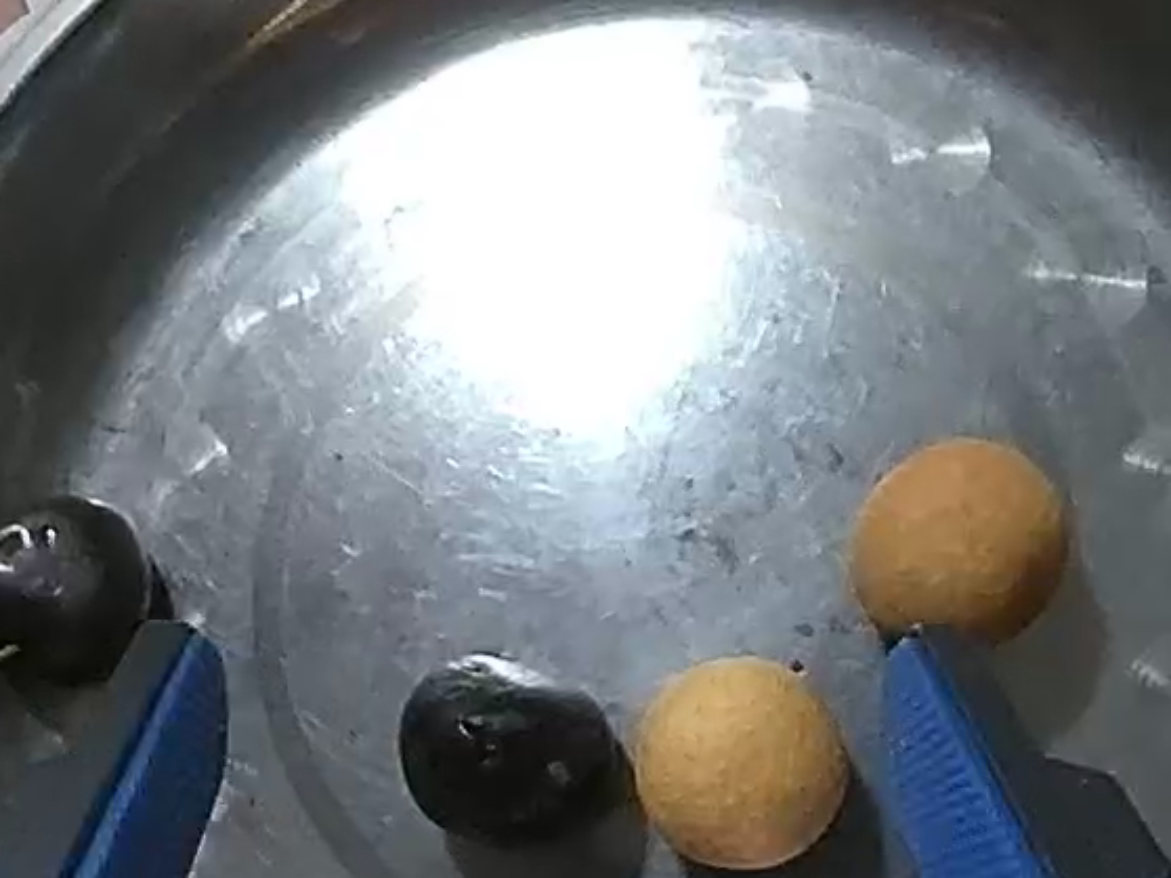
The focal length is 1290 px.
Q1. Report the depth value at the steel bowl. Answer in a sentence.
A1. From the viewpoint of this photo, the steel bowl is 19.4 centimetres away.

Q2. How wide is the dark fruit seen at column 508, row 755 where the fingers would close on it? Answer in a sentence.
A2. Width-wise, the dark fruit seen at column 508, row 755 comes in at 2.7 centimetres.

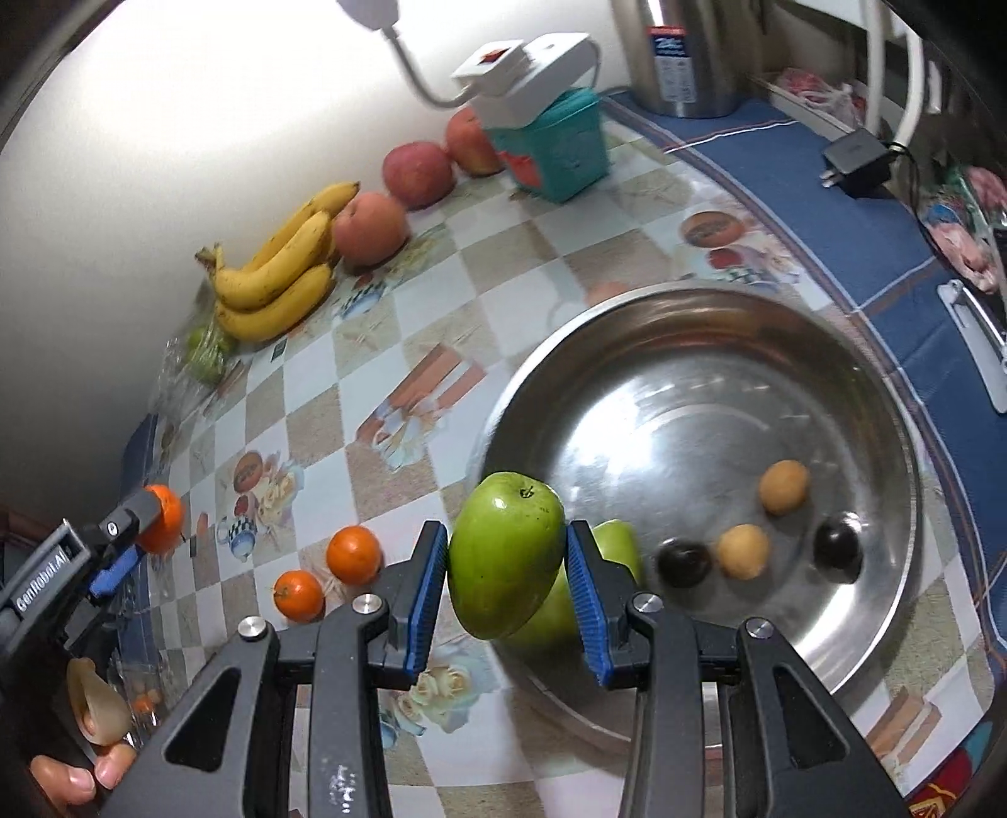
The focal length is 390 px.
Q3. Report the depth value at the steel bowl. Answer in a sentence.
A3. From the viewpoint of this photo, the steel bowl is 20.0 centimetres away.

Q4. How wide is the green fruit seen at column 508, row 540 where the fingers would close on it? Answer in a sentence.
A4. Width-wise, the green fruit seen at column 508, row 540 comes in at 3.3 centimetres.

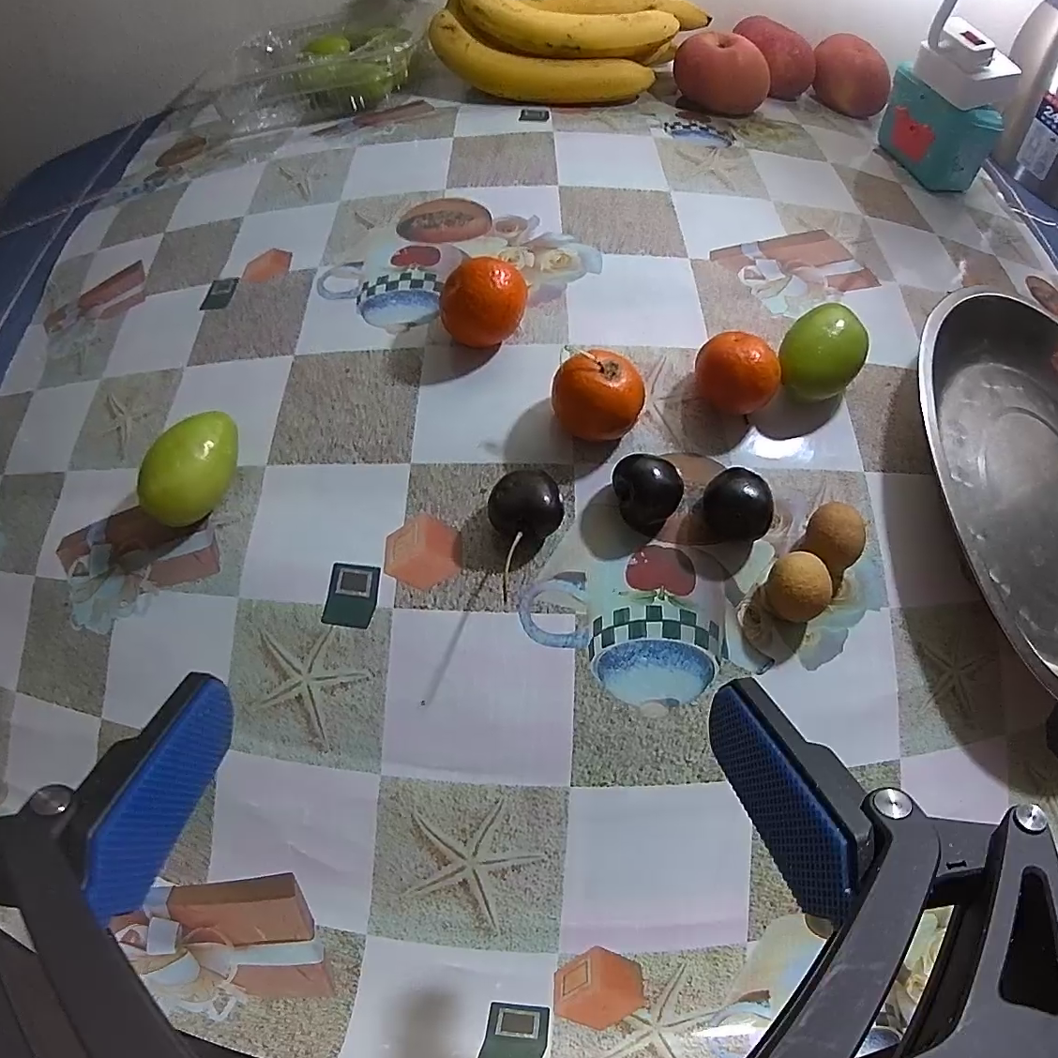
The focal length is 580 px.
Q5. Report the depth value at the dark cherry seen at column 645, row 481. Answer in a sentence.
A5. From the viewpoint of this photo, the dark cherry seen at column 645, row 481 is 20.3 centimetres away.

Q6. How wide is the dark cherry seen at column 645, row 481 where the fingers would close on it? Answer in a sentence.
A6. Width-wise, the dark cherry seen at column 645, row 481 comes in at 2.7 centimetres.

